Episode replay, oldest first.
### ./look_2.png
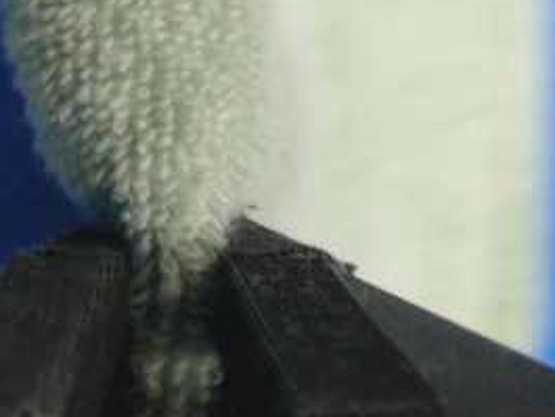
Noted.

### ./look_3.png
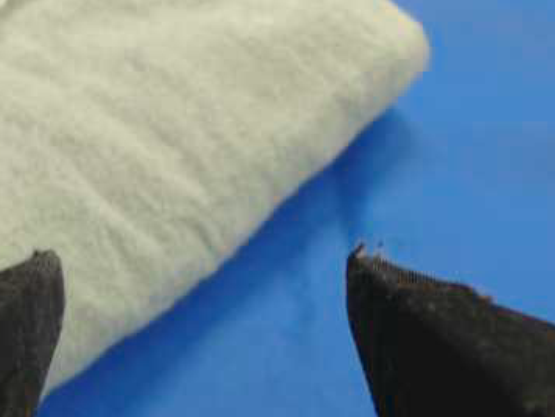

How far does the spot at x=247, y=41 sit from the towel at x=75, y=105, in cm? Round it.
9 cm.
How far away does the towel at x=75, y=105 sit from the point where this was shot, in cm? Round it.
43 cm.
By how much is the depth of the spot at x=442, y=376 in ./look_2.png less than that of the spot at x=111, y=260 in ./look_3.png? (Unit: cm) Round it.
28 cm.
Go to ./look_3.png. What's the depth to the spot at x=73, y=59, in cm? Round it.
45 cm.
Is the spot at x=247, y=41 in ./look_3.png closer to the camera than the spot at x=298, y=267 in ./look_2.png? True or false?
False.
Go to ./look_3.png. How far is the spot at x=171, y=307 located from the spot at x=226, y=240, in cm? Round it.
4 cm.
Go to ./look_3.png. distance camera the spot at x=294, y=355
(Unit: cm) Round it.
38 cm.
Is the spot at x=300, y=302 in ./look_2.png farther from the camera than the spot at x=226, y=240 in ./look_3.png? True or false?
False.
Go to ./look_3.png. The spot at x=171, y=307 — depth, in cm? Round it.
40 cm.
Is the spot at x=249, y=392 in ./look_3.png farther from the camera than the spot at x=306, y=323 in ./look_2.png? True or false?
True.
